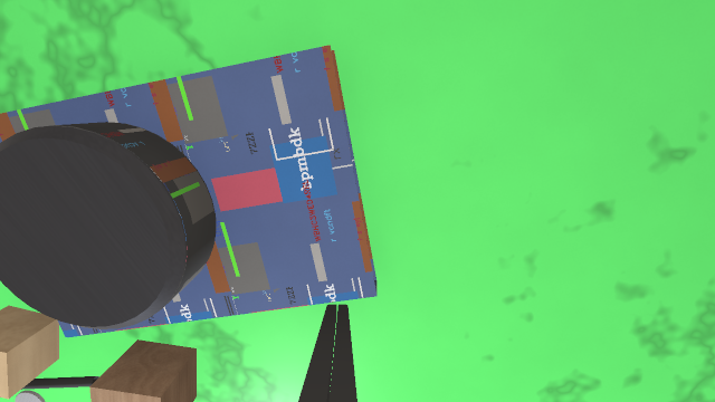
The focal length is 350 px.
> whats the distance to the cube at x=149, y=375 from the gripper fingers
I need it in centimetres. Roughly is fine.
11 centimetres
> Does reaching the block at x=25, y=347 mean moving the hand left or right?
left
> The book: left or right of the hand?
left
> Before grasping the can, what lateral and vertical alignment move is needed in centimetres? Roughly is fine.
left 9 centimetres, up 6 centimetres
> The gripper should point straight at point x=388, y=137. How far must it move in each in-plane direction in centimetres? Roughly is fine.
right 2 centimetres, up 8 centimetres
> For the fingertips to meet point x=512, y=92, what sideways, vertical and forward/back shift is required in centimetres? Roughly is fine.
right 8 centimetres, up 11 centimetres, forward 1 centimetre
> fingertips to point x=355, y=359 under 7 centimetres?
yes
